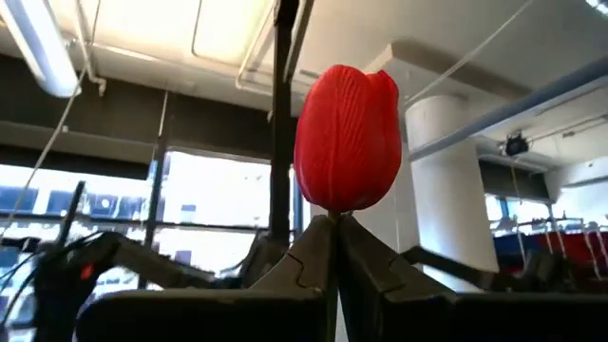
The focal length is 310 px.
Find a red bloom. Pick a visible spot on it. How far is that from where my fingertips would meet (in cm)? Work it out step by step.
Where the fingertips would meet: pixel (335, 228), depth ≈ 11.0 cm
Red bloom: pixel (347, 138), depth ≈ 9.6 cm
Forward = object depth - fingertip depth = 9.6 - 11.0 = -1.4 cm
Right of the fingertips ≈ 0.2 cm
Down from the fingertips ≈ -3.0 cm
Distance = sqrt(forward^2 + right^2 + down^2) = sqrt((-1.4)^2 + 0.2^2 + (-3.0)^2) = 3.3 cm
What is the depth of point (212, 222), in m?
3.420
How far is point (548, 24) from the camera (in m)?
2.243
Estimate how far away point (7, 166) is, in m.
2.844
